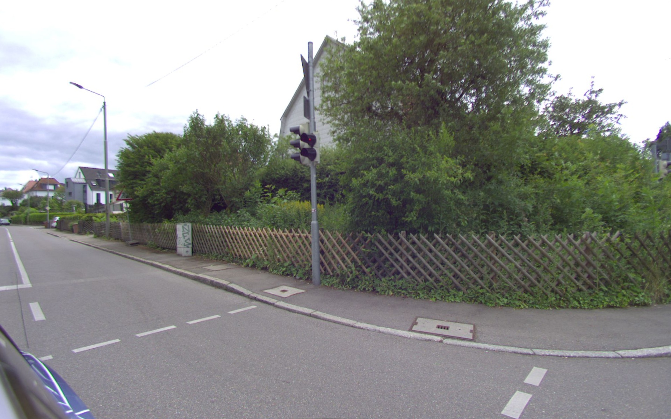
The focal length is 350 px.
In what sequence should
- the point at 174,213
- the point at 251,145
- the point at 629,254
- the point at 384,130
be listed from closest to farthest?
the point at 629,254
the point at 384,130
the point at 251,145
the point at 174,213

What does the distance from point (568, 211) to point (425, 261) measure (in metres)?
3.36

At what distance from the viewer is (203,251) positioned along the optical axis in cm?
1148

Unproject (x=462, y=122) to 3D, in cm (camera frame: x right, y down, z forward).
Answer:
(259, -164, 682)

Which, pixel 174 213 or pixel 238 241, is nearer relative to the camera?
pixel 238 241

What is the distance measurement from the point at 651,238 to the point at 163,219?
16.9 meters

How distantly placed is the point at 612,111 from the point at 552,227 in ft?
33.0

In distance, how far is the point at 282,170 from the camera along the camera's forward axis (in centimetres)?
1437

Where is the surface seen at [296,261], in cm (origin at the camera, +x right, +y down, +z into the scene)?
(-77, 118, 794)

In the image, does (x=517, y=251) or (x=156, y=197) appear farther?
(x=156, y=197)

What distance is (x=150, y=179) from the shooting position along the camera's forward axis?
593 inches

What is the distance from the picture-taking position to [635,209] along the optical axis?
7013 millimetres

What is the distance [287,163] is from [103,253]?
349 inches

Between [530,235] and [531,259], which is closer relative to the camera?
[531,259]

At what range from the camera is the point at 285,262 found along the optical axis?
8114 mm

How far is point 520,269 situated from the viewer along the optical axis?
539cm

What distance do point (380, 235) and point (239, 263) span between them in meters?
4.75

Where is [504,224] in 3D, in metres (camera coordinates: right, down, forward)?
(3.35, 0.31, 6.72)

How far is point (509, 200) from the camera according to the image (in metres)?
6.67

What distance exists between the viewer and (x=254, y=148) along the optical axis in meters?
12.3

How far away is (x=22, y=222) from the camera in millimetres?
73406

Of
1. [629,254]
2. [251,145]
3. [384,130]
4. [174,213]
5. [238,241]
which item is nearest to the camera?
[629,254]

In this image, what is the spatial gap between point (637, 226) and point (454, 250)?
3.83 meters
